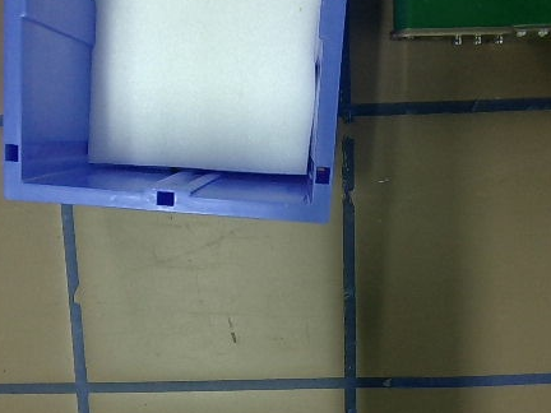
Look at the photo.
the point at x=36, y=35 depth value (centimetres) ... 37.6
the point at x=492, y=281 distance from lens (centimetres) ... 49.8
depth to the point at x=180, y=255 (centimetres) ... 51.4
camera depth of the point at x=364, y=72 (centimetres) ... 48.1
